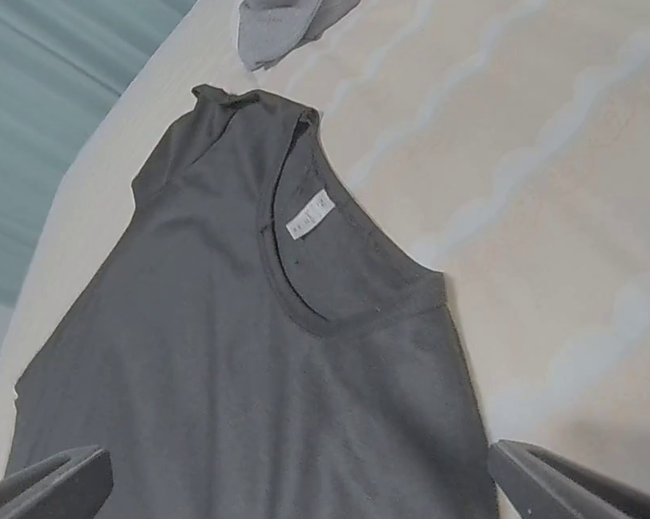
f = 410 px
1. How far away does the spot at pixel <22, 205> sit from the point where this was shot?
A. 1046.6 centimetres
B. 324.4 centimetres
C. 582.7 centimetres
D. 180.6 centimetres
D. 180.6 centimetres
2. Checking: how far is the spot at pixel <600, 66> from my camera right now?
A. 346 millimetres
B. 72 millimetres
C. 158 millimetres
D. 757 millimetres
C. 158 millimetres
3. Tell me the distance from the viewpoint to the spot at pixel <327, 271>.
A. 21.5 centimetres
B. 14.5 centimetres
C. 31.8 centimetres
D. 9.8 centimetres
A. 21.5 centimetres
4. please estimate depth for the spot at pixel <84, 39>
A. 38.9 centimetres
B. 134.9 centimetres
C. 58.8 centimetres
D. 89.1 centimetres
B. 134.9 centimetres
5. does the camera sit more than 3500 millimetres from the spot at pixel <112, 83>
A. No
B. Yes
A. No
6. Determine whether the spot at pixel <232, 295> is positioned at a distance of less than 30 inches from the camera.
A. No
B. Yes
B. Yes
